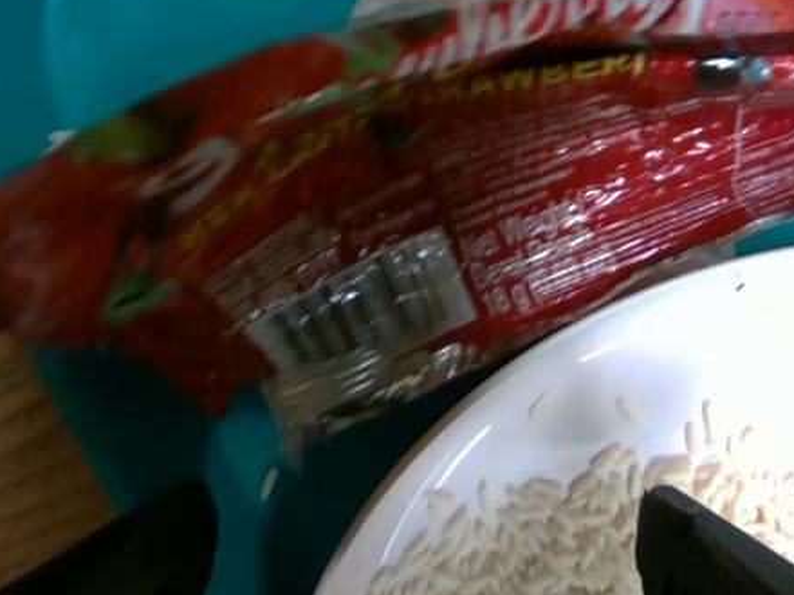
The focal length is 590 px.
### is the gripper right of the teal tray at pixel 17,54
yes

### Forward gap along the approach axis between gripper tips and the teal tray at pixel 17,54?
0.029 m

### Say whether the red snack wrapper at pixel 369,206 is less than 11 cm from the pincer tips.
yes

